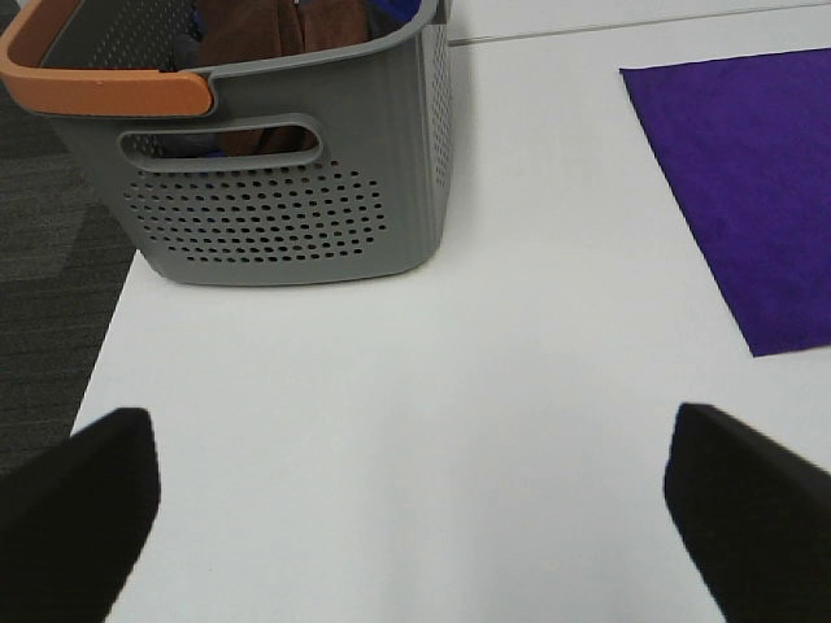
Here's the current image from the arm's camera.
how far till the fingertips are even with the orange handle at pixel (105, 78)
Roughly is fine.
About 26 centimetres
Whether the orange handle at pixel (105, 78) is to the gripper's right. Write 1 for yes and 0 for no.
0
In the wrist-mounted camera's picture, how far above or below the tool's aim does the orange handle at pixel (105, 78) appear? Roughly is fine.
Up: 5 centimetres
